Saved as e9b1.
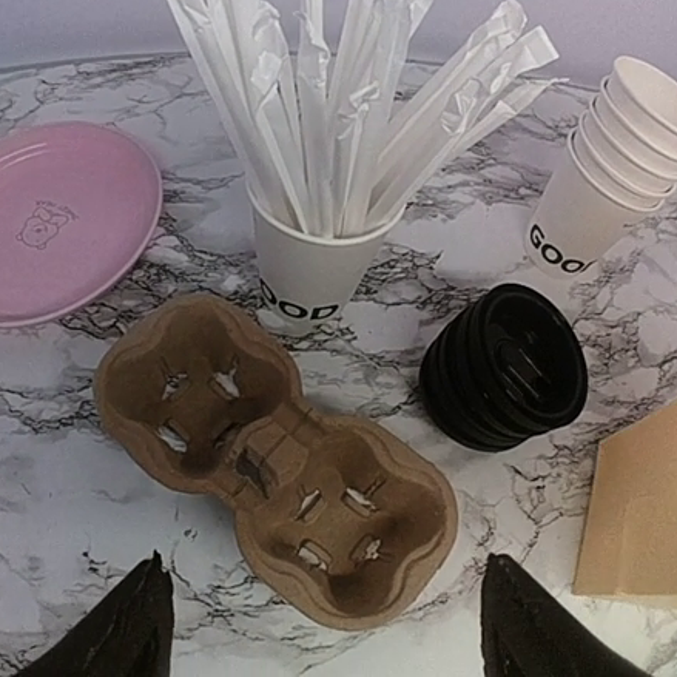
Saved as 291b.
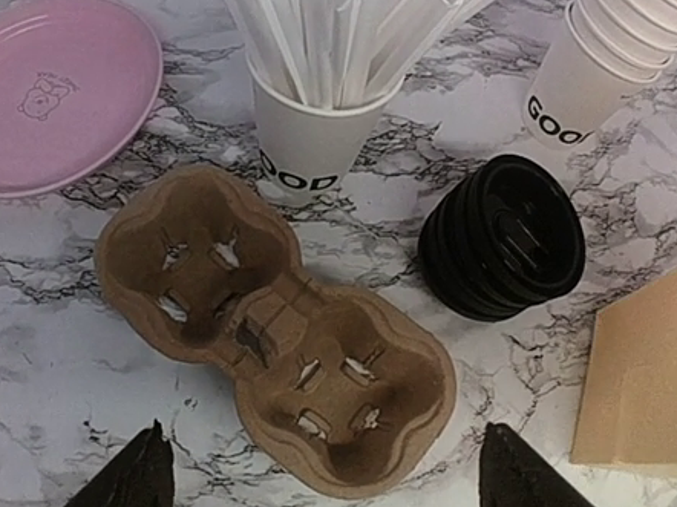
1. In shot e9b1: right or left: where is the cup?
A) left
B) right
B
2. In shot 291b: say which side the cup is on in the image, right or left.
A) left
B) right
B
